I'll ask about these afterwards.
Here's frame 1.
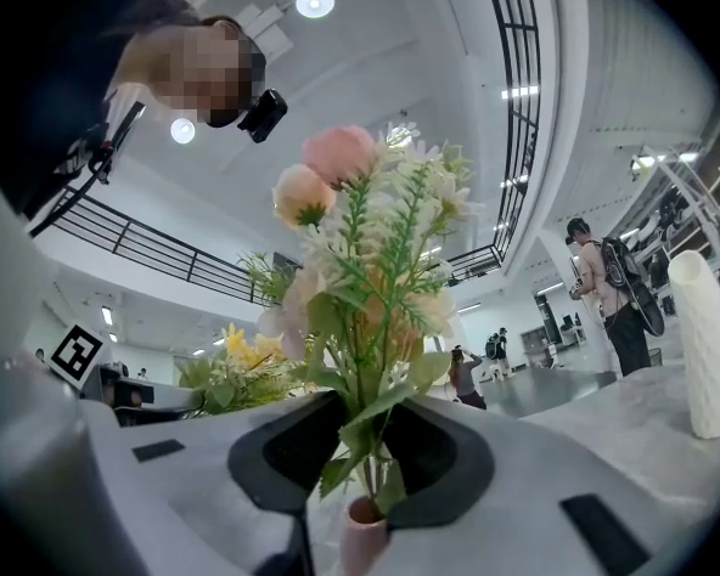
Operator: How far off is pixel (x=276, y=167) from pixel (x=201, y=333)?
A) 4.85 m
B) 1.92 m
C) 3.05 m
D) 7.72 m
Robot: A
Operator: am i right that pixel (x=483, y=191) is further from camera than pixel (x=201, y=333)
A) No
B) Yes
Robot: B
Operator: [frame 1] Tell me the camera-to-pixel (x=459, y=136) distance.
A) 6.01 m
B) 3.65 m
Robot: B
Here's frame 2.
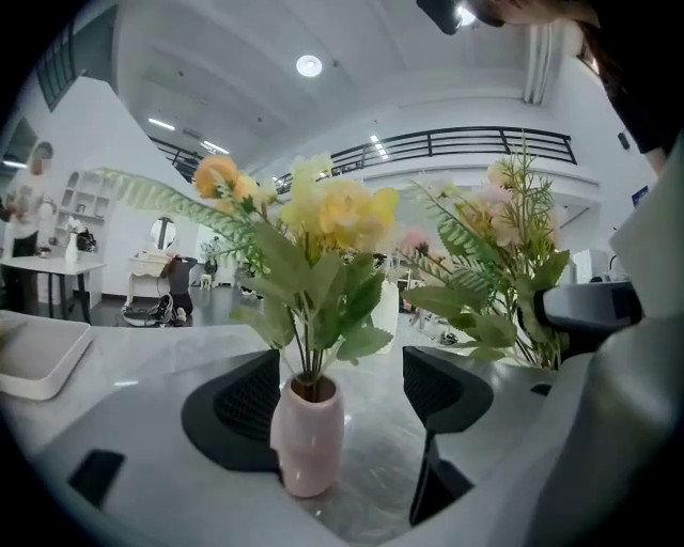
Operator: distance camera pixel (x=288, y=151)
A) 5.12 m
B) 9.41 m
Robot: A
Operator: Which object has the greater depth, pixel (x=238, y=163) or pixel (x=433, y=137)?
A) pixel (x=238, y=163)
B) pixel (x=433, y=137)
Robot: A
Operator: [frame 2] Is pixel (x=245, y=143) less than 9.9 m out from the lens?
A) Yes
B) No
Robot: A
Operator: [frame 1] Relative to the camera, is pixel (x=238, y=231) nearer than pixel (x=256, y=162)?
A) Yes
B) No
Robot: B
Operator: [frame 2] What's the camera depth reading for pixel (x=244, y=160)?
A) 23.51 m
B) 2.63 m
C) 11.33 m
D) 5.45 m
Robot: D
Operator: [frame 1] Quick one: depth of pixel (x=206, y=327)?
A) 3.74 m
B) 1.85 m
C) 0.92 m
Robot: A
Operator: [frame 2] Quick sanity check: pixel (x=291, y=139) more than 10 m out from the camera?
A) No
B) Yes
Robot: A
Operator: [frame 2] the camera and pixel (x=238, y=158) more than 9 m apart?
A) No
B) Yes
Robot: A
